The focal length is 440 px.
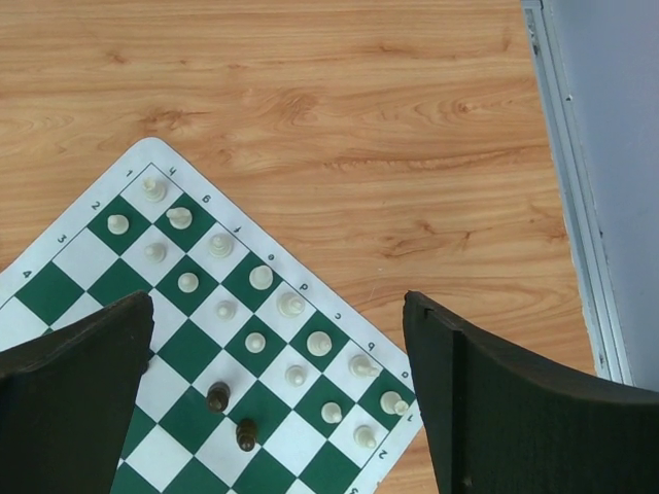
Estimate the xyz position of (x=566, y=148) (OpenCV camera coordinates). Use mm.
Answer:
(253, -105, 493)

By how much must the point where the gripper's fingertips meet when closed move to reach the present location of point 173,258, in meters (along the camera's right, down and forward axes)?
(-0.110, -0.009, 0.205)

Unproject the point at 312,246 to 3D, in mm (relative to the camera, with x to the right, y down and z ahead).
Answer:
(-15, 0, 381)

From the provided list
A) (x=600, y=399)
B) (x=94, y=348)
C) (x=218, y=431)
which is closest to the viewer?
(x=600, y=399)

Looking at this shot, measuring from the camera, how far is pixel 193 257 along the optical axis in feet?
1.17

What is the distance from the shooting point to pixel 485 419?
0.09 meters

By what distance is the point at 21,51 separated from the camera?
1.159 feet

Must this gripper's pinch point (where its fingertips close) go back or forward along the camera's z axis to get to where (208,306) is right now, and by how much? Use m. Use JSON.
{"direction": "forward", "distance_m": 0.206}

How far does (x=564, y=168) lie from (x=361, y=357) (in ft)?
1.01

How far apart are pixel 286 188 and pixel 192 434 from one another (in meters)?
0.21

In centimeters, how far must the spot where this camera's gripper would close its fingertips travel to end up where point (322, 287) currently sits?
22.8

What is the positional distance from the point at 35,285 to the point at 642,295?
55.9cm

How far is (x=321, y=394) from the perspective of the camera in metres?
0.36

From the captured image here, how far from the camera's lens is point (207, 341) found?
0.35 m

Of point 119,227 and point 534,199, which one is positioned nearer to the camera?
point 119,227

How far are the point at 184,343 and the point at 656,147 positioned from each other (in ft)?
1.50

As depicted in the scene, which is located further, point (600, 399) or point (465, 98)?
point (465, 98)

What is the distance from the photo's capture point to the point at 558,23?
0.51 meters

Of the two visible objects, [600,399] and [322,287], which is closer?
[600,399]

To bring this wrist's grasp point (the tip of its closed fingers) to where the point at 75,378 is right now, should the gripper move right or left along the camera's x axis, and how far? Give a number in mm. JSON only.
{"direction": "left", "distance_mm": 38}

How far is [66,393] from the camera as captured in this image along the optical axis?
89 mm

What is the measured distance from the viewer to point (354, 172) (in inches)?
15.71

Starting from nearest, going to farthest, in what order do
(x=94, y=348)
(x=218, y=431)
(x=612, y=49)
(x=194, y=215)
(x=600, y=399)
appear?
(x=600, y=399), (x=94, y=348), (x=218, y=431), (x=194, y=215), (x=612, y=49)

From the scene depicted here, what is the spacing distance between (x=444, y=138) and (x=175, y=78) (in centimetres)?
25.0

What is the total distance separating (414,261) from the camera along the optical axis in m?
0.40

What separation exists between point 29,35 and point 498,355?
442mm

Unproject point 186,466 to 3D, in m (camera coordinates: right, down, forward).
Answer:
(-0.110, 0.169, 0.332)
